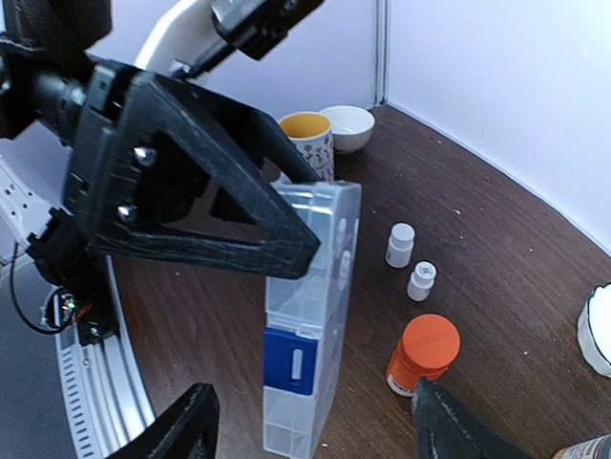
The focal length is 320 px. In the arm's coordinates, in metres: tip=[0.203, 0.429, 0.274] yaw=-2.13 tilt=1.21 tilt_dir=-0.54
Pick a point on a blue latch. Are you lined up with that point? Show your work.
Blue latch: at (289, 354)
Going straight down, the gripper lands at: (320, 421)
Offset right in the image ≈ -0.009 m
Offset up in the image ≈ 0.020 m
Image right, in the arm's axes = (cos(yaw), sin(yaw)) = (cos(-2.13), sin(-2.13)) = (-0.531, -0.848)
Image up, in the arm's axes = (-sin(yaw), cos(yaw)) = (0.848, -0.531)
Move = offset right · image right + offset up · image up = -0.009 · (-0.531, -0.848) + 0.020 · (0.848, -0.531) = (0.022, -0.003) m
Target = tip + move = (0.203, 0.429) + (0.022, -0.003) = (0.225, 0.426) m
Distance to move = √(0.022² + (-0.003)²) = 0.022 m
Lined up (within 0.02 m)? 0.022 ≥ 0.02, so no
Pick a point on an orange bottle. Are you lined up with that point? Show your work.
Orange bottle: at (430, 344)
Going straight down, the gripper lands at: (320, 421)
Offset right in the image ≈ 0.089 m
Offset up in the image ≈ 0.080 m
Image right, in the arm's axes = (cos(yaw), sin(yaw)) = (cos(-2.13), sin(-2.13)) = (-0.531, -0.848)
Image up, in the arm's axes = (-sin(yaw), cos(yaw)) = (0.848, -0.531)
Move = offset right · image right + offset up · image up = 0.089 · (-0.531, -0.848) + 0.080 · (0.848, -0.531) = (0.021, -0.118) m
Target = tip + move = (0.203, 0.429) + (0.021, -0.118) = (0.224, 0.311) m
Distance to move = √(0.021² + (-0.118)²) = 0.120 m
Lined up (within 0.02 m)? 0.120 ≥ 0.02, so no
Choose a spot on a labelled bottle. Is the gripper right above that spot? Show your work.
Labelled bottle: at (399, 249)
Going straight down, the gripper lands at: (320, 421)
Offset right in the image ≈ 0.098 m
Offset up in the image ≈ 0.241 m
Image right, in the arm's axes = (cos(yaw), sin(yaw)) = (cos(-2.13), sin(-2.13)) = (-0.531, -0.848)
Image up, in the arm's axes = (-sin(yaw), cos(yaw)) = (0.848, -0.531)
Move = offset right · image right + offset up · image up = 0.098 · (-0.531, -0.848) + 0.241 · (0.848, -0.531) = (0.152, -0.211) m
Target = tip + move = (0.203, 0.429) + (0.152, -0.211) = (0.355, 0.218) m
Distance to move = √(0.152² + (-0.211)²) = 0.260 m
Lined up (within 0.02 m)? 0.260 ≥ 0.02, so no
